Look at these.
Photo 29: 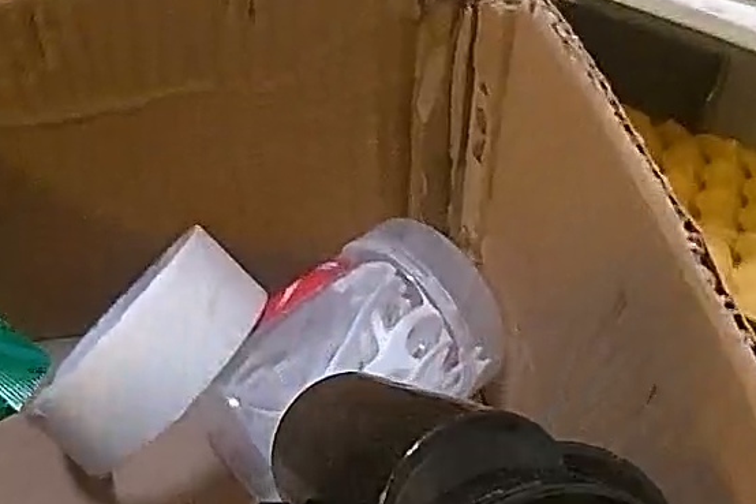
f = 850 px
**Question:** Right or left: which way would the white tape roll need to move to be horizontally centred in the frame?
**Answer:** right

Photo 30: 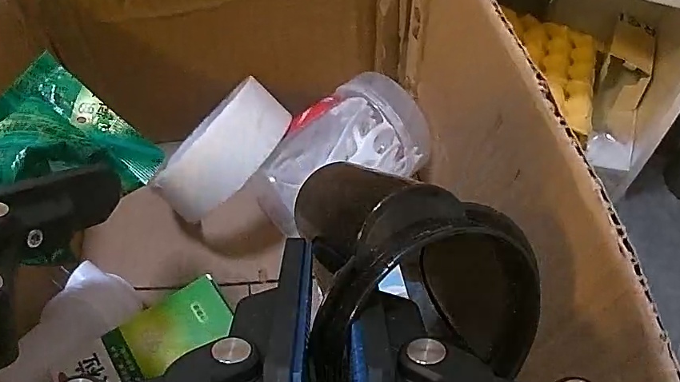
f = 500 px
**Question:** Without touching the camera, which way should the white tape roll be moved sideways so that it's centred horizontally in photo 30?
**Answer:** right

